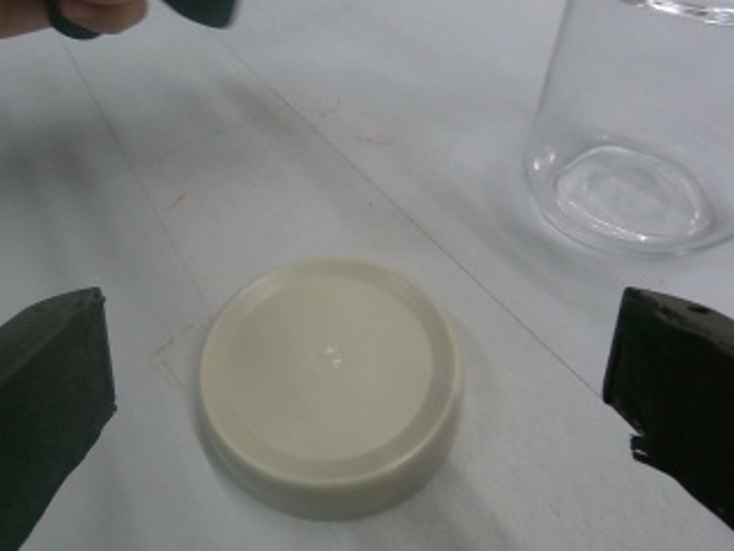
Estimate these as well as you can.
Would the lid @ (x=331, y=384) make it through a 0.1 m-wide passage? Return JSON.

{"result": true}

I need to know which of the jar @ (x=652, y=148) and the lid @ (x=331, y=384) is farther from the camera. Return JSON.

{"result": "jar"}

